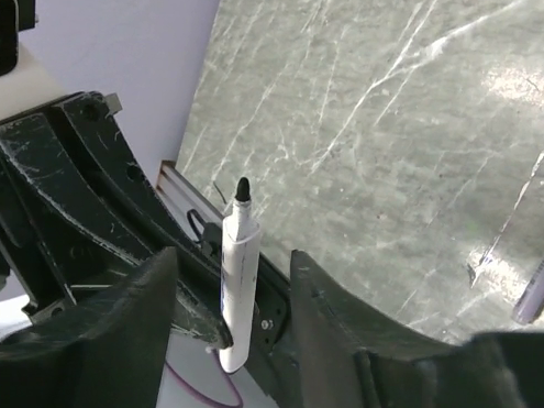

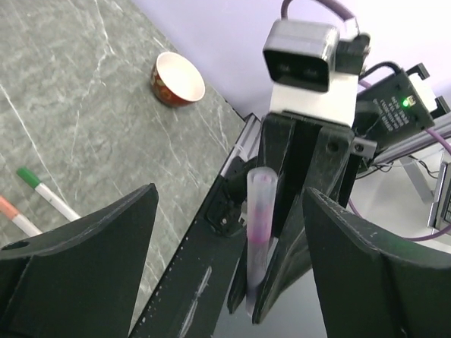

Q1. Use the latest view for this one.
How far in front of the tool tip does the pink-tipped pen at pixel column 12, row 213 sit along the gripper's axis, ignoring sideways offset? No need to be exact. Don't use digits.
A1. nine centimetres

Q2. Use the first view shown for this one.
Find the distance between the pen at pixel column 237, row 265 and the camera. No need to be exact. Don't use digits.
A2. fourteen centimetres

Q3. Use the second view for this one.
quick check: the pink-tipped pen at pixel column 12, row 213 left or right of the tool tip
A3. left

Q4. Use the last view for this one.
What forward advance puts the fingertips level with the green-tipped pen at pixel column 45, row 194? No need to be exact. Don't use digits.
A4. twelve centimetres

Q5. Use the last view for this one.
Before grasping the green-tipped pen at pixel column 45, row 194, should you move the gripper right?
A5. no

